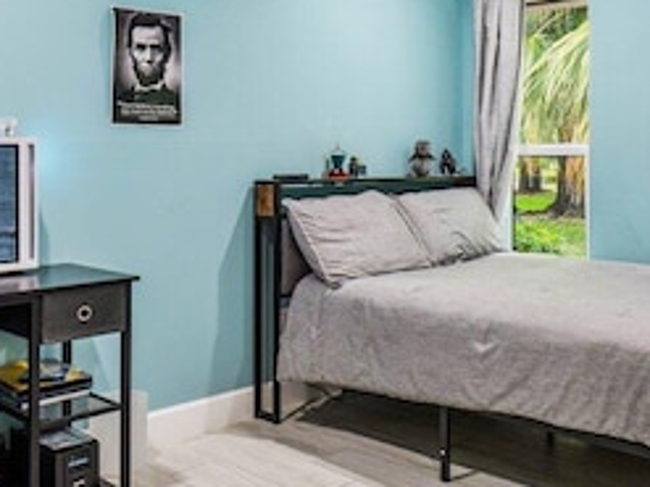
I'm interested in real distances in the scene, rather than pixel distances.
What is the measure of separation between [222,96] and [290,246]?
0.76 metres

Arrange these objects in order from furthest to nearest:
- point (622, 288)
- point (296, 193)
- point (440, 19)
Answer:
point (440, 19) → point (296, 193) → point (622, 288)

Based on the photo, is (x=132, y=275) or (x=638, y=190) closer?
(x=132, y=275)

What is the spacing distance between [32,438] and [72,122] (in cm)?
124

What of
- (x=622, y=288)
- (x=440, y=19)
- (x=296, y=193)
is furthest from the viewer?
(x=440, y=19)

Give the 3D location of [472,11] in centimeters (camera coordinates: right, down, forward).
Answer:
(90, -141, 493)

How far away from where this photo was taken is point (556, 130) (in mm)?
4631

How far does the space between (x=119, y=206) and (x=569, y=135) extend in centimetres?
242

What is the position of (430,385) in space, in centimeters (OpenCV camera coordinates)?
(42, 54, 324)

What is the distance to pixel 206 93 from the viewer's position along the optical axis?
12.8 ft

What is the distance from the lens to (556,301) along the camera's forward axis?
10.1ft

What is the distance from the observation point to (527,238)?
4837 millimetres

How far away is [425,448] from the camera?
12.0 feet

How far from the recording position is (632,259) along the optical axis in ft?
13.7

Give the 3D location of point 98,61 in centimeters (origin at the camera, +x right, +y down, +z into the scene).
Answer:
(-90, -75, 357)

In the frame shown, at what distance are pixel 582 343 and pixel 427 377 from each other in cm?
73

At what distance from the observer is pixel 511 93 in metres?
4.65

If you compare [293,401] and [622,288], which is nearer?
[622,288]

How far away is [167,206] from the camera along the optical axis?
382 cm

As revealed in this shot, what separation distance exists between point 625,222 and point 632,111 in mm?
580

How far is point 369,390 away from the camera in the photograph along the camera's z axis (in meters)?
3.52

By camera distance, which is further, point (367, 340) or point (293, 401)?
point (293, 401)

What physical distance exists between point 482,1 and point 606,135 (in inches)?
44.9
